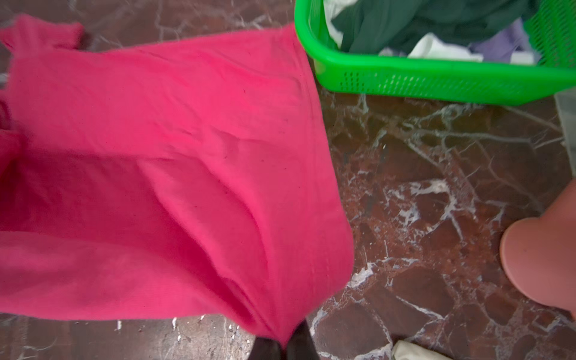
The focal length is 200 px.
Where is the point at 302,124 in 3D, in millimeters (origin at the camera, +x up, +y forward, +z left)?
(76, 290, -31)

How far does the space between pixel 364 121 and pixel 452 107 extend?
13.1 cm

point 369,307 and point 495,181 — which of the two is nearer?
point 369,307

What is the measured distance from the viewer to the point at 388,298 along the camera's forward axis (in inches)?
9.90

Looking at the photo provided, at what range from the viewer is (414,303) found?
9.80 inches

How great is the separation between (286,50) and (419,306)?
14.94 inches

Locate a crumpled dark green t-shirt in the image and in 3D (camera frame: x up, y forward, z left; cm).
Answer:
(405,22), at (16.8, 22.8, -14.1)

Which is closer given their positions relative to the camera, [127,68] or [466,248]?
[466,248]

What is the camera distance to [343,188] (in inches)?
11.10

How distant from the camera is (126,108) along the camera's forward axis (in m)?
0.308

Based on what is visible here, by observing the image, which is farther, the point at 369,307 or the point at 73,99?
the point at 73,99

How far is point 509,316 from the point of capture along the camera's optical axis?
24.1 cm

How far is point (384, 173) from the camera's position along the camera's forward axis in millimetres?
284

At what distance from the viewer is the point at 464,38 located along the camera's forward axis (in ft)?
0.762

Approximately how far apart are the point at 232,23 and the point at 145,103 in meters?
0.193

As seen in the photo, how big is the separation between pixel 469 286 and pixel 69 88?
62.7 cm

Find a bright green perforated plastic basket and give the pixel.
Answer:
(436, 81)

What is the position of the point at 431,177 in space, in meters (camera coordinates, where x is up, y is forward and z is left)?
(0.005, 0.279, -0.209)

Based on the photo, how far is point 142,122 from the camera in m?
0.303
